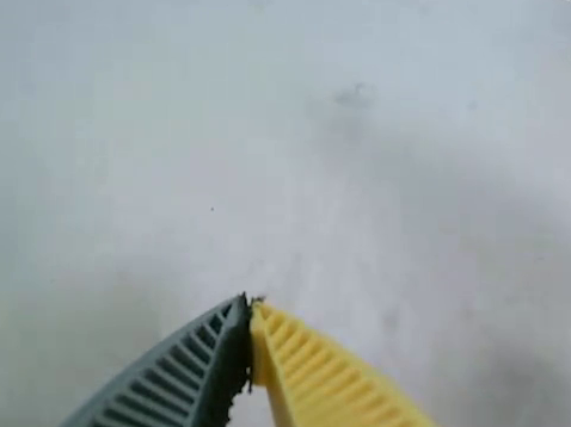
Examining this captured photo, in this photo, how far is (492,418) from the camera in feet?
0.66

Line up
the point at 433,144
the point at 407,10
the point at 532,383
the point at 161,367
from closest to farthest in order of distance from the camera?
1. the point at 161,367
2. the point at 532,383
3. the point at 433,144
4. the point at 407,10

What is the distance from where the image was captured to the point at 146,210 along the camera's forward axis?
245mm

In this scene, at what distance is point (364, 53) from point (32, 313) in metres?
0.23

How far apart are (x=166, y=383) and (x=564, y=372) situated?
17.6 cm

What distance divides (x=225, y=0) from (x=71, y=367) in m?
0.25

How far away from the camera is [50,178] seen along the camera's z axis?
25.1 cm

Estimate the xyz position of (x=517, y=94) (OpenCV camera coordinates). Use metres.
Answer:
(0.137, -0.070, 0.317)

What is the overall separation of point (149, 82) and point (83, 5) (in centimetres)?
8.8

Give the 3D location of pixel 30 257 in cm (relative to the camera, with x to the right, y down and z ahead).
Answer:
(-10.6, 1.8, 22.6)

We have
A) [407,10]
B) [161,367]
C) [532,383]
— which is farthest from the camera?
[407,10]

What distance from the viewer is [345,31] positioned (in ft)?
1.12

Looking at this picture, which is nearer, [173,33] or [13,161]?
[13,161]

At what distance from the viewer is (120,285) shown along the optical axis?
0.723 feet

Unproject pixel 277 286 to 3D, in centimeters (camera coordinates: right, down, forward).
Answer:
(-0.3, 3.1, 22.5)

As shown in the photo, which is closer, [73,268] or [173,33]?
[73,268]

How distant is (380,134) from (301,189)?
0.06 meters

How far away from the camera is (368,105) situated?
0.986ft

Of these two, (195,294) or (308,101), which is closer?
(195,294)

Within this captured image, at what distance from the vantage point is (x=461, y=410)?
20.1 cm

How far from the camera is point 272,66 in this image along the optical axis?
31.5 cm

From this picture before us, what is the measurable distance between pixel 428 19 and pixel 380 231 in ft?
0.61

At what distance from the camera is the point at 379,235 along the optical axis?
0.807 ft
